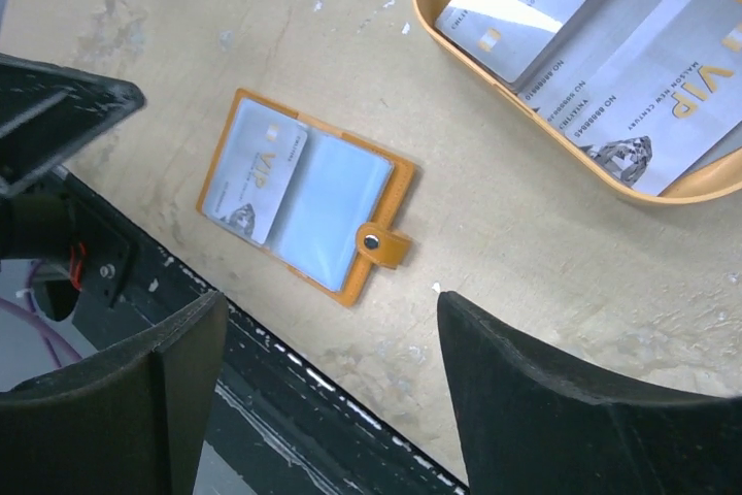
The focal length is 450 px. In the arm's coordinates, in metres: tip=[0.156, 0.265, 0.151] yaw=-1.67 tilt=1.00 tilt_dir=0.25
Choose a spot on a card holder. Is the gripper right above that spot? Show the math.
Card holder: at (304, 190)
Going straight down, the gripper lands at: (445, 281)
Offset right in the picture ≈ -0.094 m
Offset up in the picture ≈ 0.062 m
Picture right, in the arm's axes = (cos(yaw), sin(yaw)) = (cos(-1.67), sin(-1.67)) = (-0.099, -0.995)
Picture up, in the arm's axes = (-sin(yaw), cos(yaw)) = (0.995, -0.099)
Move = offset right × picture right + offset up × picture up = -0.094 × (-0.099, -0.995) + 0.062 × (0.995, -0.099) = (0.071, 0.087) m
New position = tip + move = (0.156, 0.265) + (0.071, 0.087) = (0.227, 0.352) m
Distance to move = √(0.071² + 0.087²) = 0.112 m
Lined up (within 0.02 m)? 0.112 ≥ 0.02, so no
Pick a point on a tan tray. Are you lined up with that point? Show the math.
Tan tray: at (738, 165)
Going straight down, the gripper lands at: (445, 281)
Offset right in the picture ≈ 0.138 m
Offset up in the picture ≈ 0.056 m
Picture right, in the arm's axes = (cos(yaw), sin(yaw)) = (cos(-1.67), sin(-1.67)) = (-0.099, -0.995)
Picture up, in the arm's axes = (-sin(yaw), cos(yaw)) = (0.995, -0.099)
Move = offset right × picture right + offset up × picture up = 0.138 × (-0.099, -0.995) + 0.056 × (0.995, -0.099) = (0.042, -0.143) m
New position = tip + move = (0.156, 0.265) + (0.042, -0.143) = (0.198, 0.122) m
Distance to move = √(0.042² + (-0.143)²) = 0.149 m
Lined up (within 0.02 m)? 0.149 ≥ 0.02, so no
